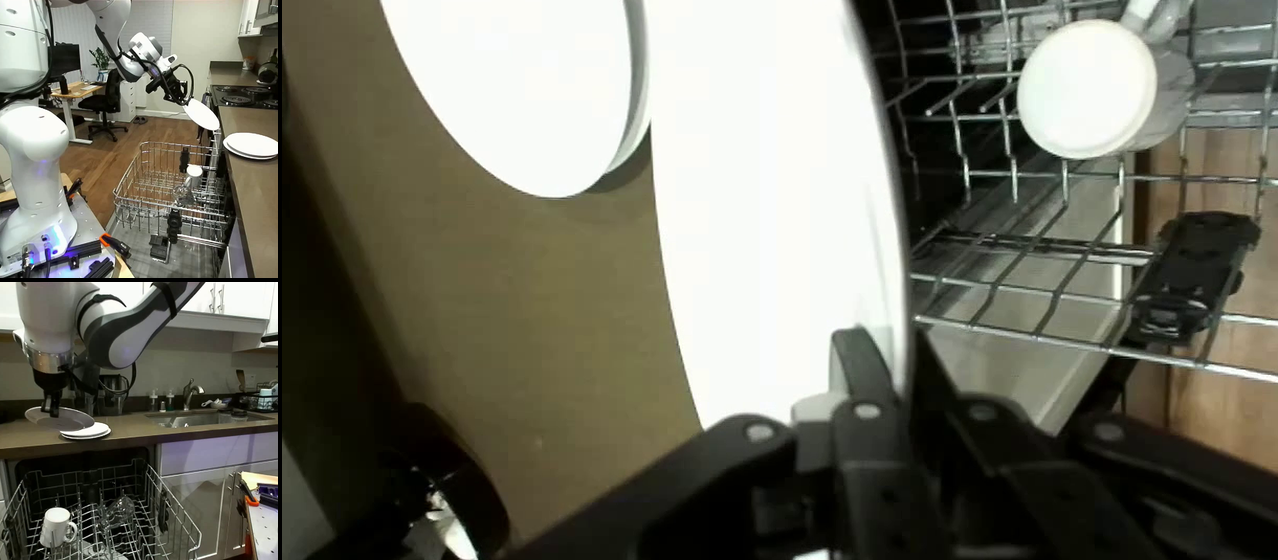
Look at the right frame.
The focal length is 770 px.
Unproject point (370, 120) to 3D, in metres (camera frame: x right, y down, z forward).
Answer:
(-0.330, -0.129, 0.610)

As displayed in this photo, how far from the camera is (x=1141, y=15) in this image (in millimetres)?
465

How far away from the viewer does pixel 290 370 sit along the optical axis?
81.0 cm

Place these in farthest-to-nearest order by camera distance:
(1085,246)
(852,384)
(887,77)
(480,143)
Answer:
(887,77) > (1085,246) > (480,143) > (852,384)

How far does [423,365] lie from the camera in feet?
2.50

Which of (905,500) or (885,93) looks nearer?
(905,500)

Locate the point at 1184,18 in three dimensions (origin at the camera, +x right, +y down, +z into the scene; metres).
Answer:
(0.272, -0.176, 0.536)

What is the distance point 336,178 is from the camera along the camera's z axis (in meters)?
0.69

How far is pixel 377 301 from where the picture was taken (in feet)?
2.49

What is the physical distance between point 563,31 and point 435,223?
328 mm

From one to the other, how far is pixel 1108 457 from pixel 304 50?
0.70m

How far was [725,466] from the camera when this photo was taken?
0.363 feet

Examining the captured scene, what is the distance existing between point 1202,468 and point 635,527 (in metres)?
0.08

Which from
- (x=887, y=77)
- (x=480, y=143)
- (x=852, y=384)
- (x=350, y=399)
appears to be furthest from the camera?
(x=350, y=399)

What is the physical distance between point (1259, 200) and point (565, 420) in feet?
1.79

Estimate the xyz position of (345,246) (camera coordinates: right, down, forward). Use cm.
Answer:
(-43.0, -3.3, 74.3)

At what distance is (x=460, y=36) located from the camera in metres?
0.40

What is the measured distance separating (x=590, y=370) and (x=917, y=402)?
0.45m

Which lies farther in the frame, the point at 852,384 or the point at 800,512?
the point at 852,384

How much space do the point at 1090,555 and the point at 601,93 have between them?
316 mm

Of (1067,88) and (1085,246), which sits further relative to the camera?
(1085,246)

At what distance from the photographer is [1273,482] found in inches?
4.32

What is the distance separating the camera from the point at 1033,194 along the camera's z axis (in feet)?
2.14
